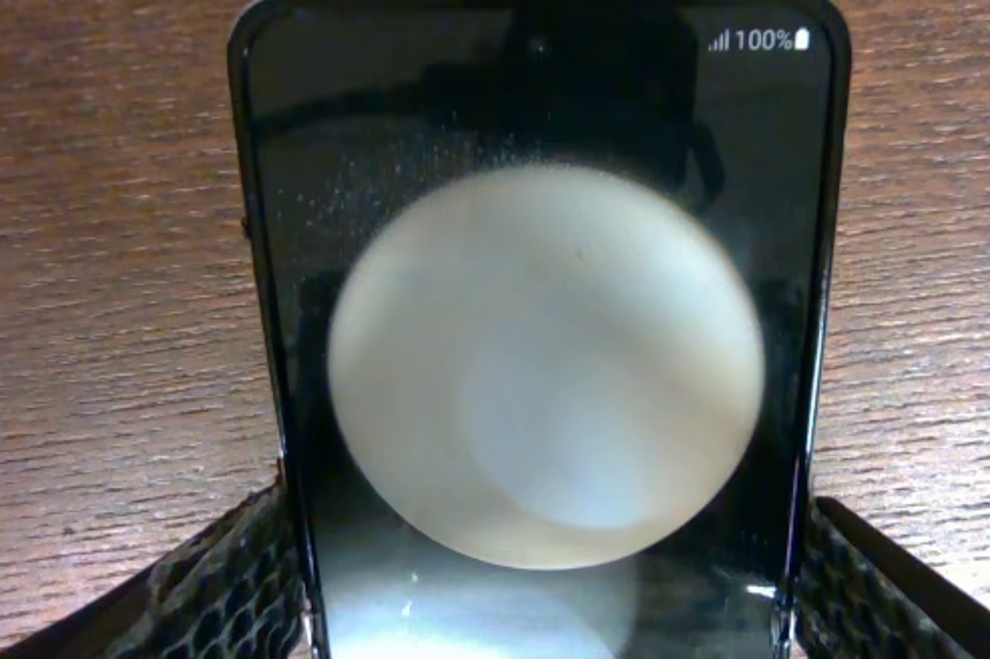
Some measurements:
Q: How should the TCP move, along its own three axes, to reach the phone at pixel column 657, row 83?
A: 0.5 inches to the right, then 2.4 inches up, then 0.3 inches forward.
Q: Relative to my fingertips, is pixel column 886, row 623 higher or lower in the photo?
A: Lower.
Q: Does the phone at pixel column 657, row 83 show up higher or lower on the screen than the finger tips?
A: Higher.
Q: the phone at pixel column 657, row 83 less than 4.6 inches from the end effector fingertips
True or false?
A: True.
